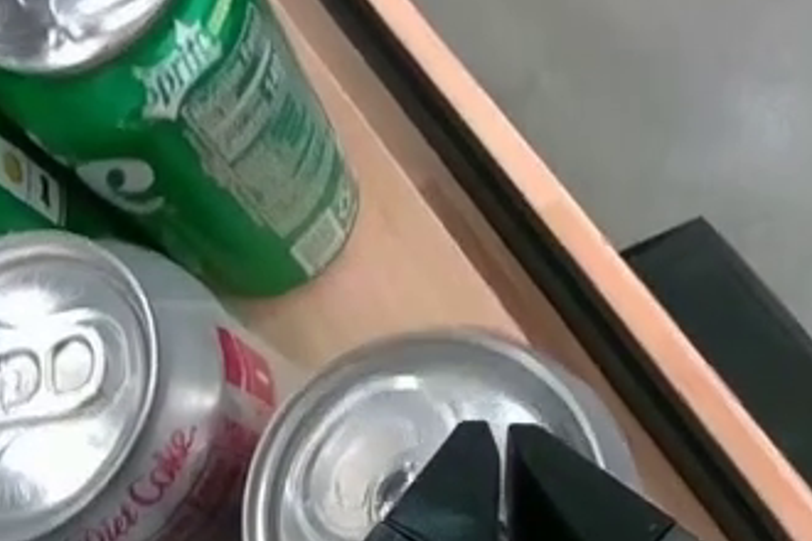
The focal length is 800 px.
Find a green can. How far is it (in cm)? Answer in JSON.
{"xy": [111, 13], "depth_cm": 15.3}
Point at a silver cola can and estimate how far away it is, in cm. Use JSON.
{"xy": [75, 384], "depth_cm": 13.3}
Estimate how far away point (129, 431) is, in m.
0.130
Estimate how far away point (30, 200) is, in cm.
17.9
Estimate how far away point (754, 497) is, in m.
0.351
